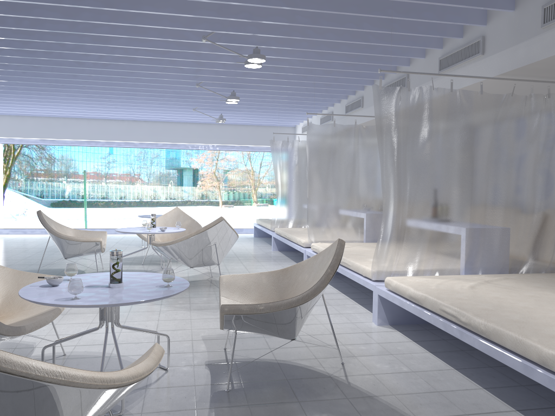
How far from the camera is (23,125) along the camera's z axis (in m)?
9.85

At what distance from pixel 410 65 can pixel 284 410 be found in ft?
14.2

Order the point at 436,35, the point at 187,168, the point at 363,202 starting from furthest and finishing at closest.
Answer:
the point at 187,168
the point at 363,202
the point at 436,35

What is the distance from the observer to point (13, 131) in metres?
9.82

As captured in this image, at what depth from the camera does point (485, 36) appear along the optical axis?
4.08 m

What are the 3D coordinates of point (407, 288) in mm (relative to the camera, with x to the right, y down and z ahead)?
(881, 548, 3248)

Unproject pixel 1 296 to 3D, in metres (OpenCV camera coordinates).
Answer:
(-1.68, 0.54, 2.92)

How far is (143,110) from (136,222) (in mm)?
3986

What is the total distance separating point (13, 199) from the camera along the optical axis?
11.5 meters

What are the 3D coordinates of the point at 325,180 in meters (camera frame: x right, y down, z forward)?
(0.59, -0.34, 5.94)

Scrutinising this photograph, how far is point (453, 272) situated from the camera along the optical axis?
3.87 m

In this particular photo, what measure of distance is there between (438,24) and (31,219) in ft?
34.6

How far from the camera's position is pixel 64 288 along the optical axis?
2.39 meters

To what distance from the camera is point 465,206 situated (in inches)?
152

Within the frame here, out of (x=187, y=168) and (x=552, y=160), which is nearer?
(x=552, y=160)

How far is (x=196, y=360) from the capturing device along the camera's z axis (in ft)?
9.56

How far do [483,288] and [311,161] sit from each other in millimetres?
3052

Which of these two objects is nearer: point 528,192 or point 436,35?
point 528,192

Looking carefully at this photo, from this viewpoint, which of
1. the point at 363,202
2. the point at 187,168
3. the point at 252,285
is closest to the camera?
the point at 252,285

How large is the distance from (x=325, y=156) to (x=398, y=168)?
7.45 ft

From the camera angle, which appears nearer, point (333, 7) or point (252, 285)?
point (252, 285)

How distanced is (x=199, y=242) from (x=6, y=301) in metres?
2.14

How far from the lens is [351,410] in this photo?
90.2 inches
